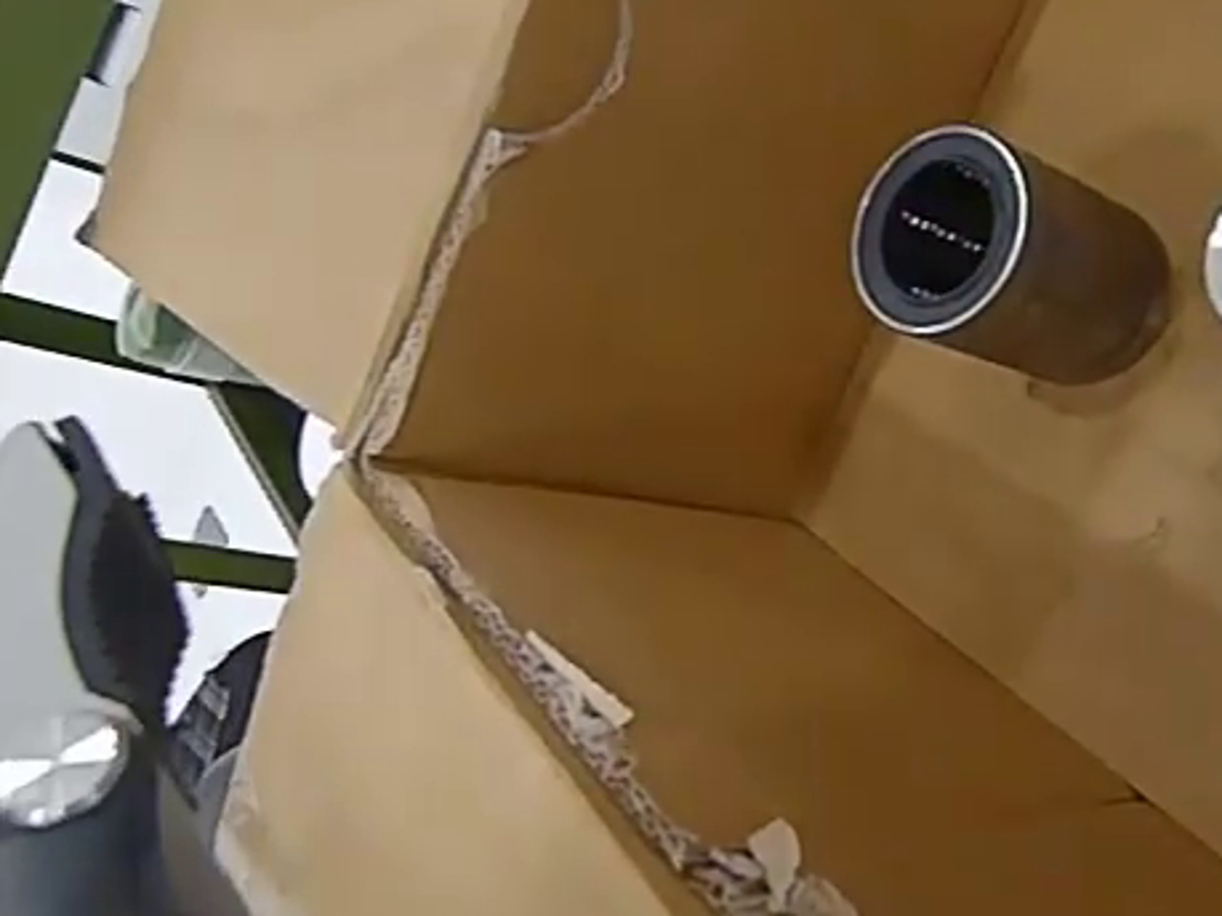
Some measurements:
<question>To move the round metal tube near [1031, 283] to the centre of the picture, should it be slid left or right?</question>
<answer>left</answer>
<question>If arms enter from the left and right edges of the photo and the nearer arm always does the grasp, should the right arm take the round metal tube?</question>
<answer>yes</answer>
